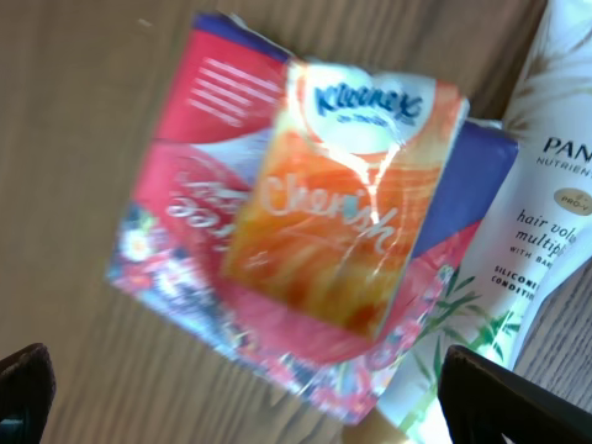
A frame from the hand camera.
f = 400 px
[INFO] TCP correction for the Kleenex pack at pixel x=339, y=216: right 0.030 m; up 0.019 m
[INFO] TCP correction for the white Pantene tube at pixel x=561, y=173: right 0.109 m; up 0.029 m
[INFO] gripper approach distance the Kleenex pack at pixel x=339, y=216: 0.045 m
